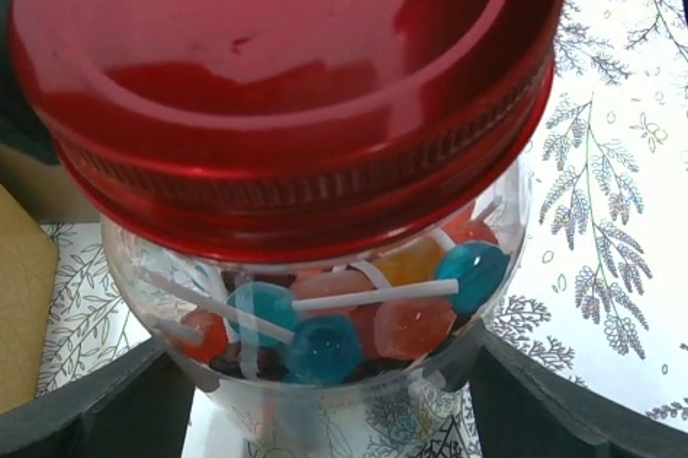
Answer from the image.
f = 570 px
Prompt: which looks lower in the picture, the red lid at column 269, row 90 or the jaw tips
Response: the jaw tips

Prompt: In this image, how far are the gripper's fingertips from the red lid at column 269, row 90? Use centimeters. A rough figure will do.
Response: 10

